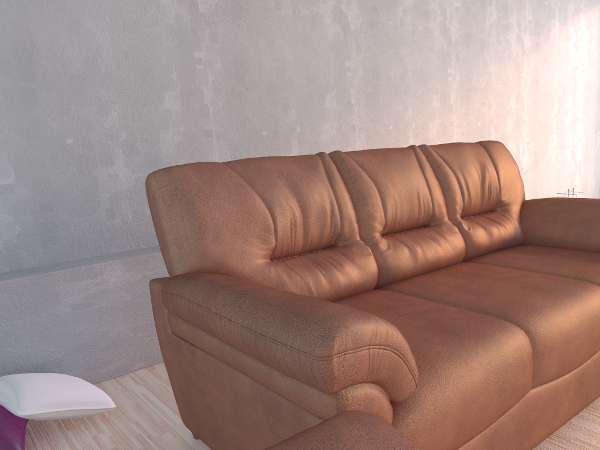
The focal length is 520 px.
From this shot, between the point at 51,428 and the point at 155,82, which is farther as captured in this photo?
the point at 155,82

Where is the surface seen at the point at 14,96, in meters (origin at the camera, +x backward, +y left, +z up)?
(-2.16, 1.19, 0.54)

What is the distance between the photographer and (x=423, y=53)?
3.72 metres

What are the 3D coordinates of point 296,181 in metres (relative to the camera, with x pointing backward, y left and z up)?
(-1.88, 0.01, 0.16)

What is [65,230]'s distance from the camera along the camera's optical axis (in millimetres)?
2334

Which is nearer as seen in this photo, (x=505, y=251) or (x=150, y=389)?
(x=150, y=389)

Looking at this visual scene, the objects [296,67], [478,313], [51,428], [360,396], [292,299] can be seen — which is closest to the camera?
[360,396]

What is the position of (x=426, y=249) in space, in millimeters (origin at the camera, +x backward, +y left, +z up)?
(-2101, -510, -98)

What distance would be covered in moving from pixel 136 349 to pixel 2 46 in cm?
141

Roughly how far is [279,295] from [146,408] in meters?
1.15

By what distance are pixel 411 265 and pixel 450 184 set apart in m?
0.55

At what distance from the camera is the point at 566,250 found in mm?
2393

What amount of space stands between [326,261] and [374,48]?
2.06 meters

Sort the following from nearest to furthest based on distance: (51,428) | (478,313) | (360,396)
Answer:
(360,396) < (478,313) < (51,428)

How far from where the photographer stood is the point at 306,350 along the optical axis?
1.02m

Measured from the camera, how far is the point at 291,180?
187 centimetres

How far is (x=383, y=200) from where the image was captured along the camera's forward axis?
6.84ft

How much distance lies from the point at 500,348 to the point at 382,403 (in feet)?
1.57

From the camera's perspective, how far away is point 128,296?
2.36 metres

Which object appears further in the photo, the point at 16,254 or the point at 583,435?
the point at 16,254

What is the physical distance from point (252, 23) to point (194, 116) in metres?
0.63

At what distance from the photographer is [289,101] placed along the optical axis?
9.94 feet

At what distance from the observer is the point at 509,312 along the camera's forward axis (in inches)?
63.6
